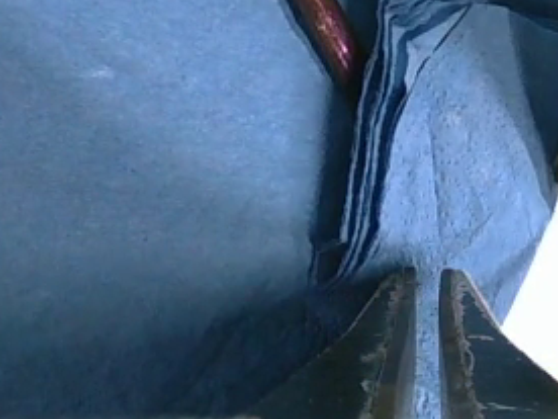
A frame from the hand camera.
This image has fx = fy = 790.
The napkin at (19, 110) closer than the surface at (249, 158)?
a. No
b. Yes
b. Yes
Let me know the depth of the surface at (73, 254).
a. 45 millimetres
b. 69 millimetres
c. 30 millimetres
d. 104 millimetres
d. 104 millimetres
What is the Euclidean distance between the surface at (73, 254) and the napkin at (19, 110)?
19 millimetres
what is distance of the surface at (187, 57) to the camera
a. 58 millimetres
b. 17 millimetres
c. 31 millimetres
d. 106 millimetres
d. 106 millimetres
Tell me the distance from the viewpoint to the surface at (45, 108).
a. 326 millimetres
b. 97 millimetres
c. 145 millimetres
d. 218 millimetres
b. 97 millimetres
